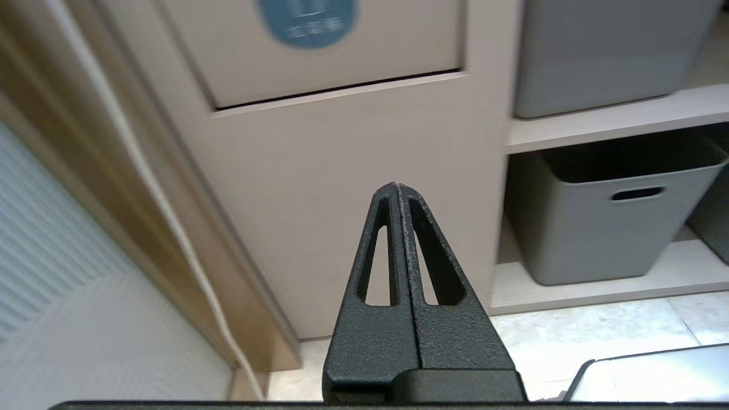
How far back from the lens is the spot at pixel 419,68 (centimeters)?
42.8 centimetres.

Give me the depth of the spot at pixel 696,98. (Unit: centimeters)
50.9 centimetres.

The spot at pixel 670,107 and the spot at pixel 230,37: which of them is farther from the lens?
The spot at pixel 670,107.

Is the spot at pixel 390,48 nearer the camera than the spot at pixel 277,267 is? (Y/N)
Y.

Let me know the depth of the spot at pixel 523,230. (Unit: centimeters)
79.7 centimetres.

